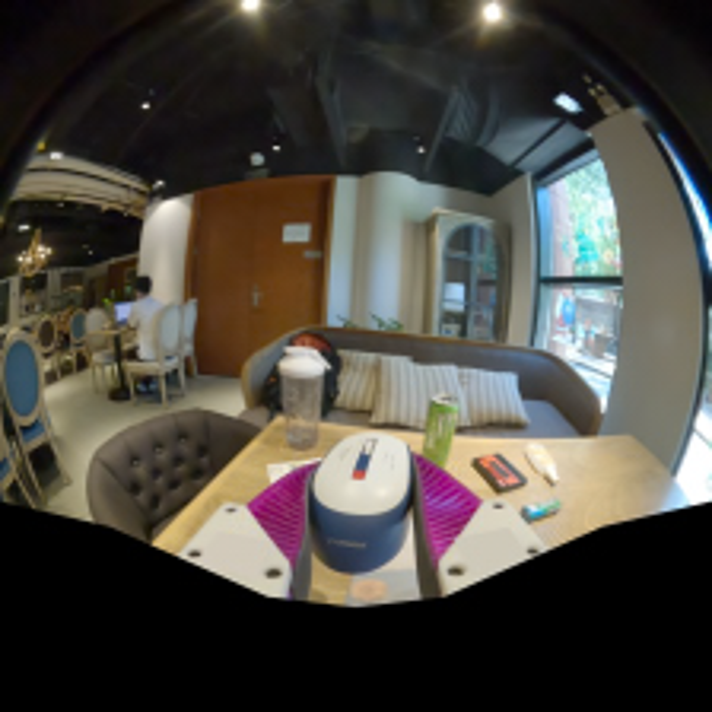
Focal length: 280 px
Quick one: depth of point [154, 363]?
2.10m
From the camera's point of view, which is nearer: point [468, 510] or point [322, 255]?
Point [468, 510]
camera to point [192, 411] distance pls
0.77m
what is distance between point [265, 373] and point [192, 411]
0.64m
